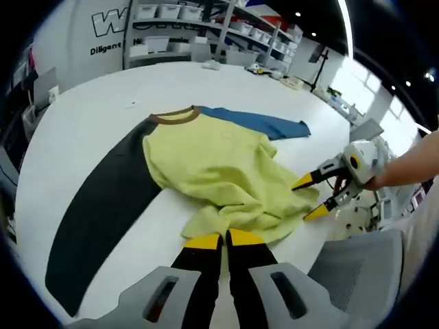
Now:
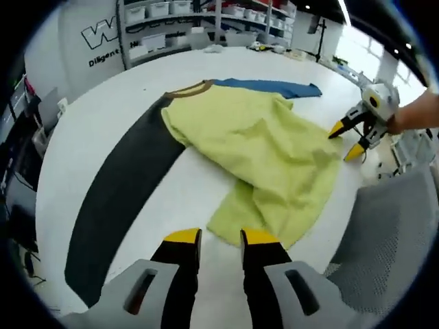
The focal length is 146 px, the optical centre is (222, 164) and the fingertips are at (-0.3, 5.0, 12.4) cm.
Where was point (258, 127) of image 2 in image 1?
[236, 171]
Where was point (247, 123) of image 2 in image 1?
[226, 165]
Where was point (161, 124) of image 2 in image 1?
[141, 155]
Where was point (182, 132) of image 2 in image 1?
[160, 170]
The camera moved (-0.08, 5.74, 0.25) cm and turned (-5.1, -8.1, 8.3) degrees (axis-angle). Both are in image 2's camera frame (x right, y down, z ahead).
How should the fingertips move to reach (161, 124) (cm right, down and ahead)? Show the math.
Match in image 1: (141, 155)
Lens distortion: too large to triangulate
Estimated depth ≈ 25.6 cm
Right of the camera ≈ -11.7 cm
Down from the camera ≈ -7.6 cm
From the fingertips = (right, down, depth) - fingertips = (-11.7, -7.6, 25.6) - (-0.3, 5.0, 12.4) = (-11.4, -12.6, 13.2) cm
Is that point where the fingertips would close? no
